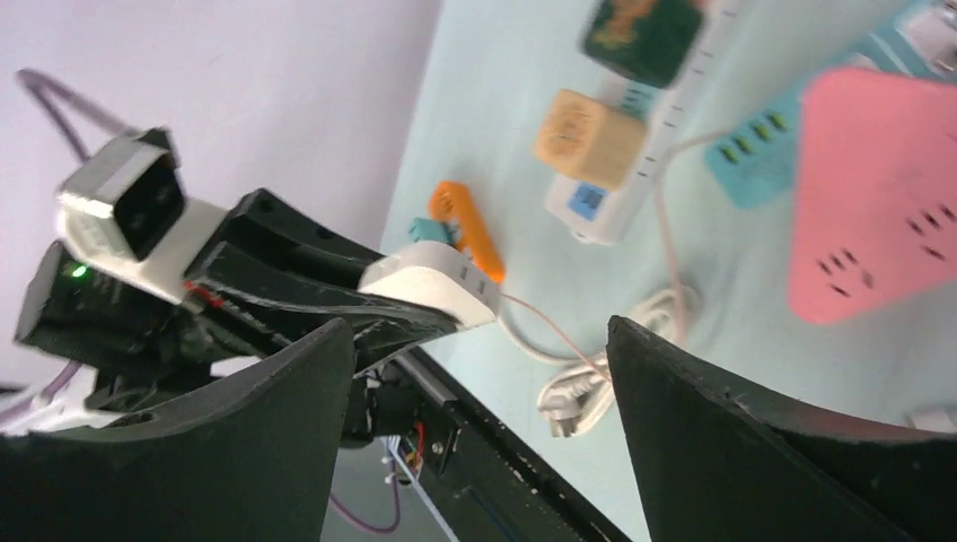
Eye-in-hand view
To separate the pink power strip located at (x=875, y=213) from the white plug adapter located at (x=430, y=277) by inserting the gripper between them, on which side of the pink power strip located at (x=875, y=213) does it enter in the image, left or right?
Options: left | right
left
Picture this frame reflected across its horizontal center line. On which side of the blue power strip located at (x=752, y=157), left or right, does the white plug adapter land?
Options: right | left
left
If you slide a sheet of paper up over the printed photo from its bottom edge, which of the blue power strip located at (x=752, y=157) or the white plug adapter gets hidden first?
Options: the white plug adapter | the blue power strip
the white plug adapter
